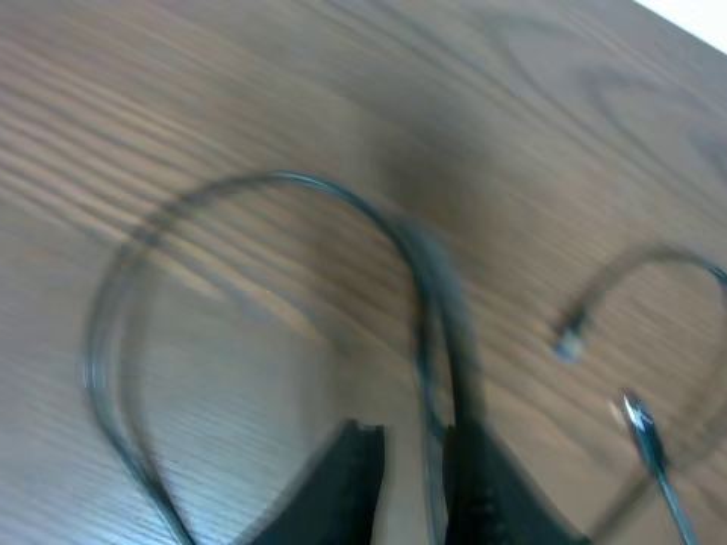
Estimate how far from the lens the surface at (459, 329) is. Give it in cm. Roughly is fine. 28 centimeters.
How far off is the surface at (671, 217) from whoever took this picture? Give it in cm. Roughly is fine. 33 centimeters.
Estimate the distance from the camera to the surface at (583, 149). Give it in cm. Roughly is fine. 33 centimeters.
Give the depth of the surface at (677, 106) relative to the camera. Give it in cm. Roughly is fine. 35 centimeters.
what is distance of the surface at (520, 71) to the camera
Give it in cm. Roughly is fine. 34 centimeters.
